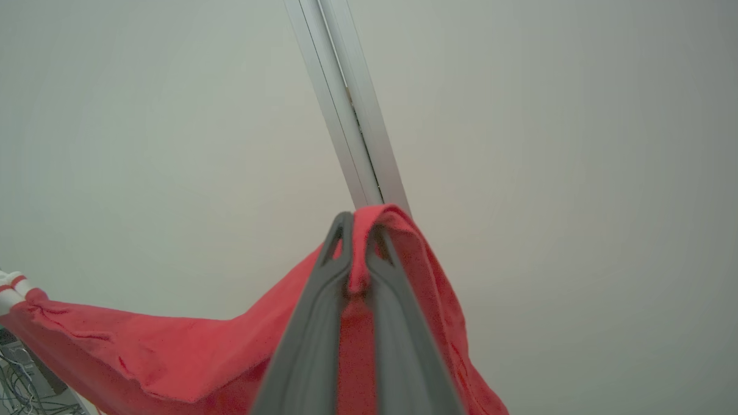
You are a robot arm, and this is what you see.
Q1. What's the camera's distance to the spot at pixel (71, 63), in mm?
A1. 447 mm

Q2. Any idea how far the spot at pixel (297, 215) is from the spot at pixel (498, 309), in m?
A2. 0.316 m

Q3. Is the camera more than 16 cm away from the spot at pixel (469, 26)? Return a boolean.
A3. true

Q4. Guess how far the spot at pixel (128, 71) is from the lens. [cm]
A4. 43.1 cm

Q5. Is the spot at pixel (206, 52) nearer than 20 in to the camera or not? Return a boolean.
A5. true

